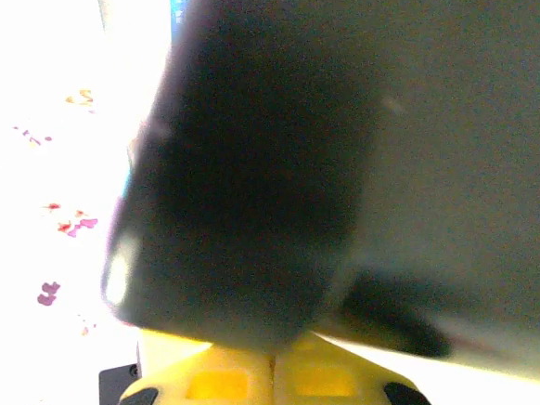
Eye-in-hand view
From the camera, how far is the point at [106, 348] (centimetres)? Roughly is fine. approximately 75 cm
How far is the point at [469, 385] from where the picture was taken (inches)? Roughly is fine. approximately 8 in
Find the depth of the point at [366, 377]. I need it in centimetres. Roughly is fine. approximately 7 cm
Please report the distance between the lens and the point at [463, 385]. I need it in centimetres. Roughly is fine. approximately 19 cm
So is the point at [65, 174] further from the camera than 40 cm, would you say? yes
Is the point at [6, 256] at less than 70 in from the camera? yes
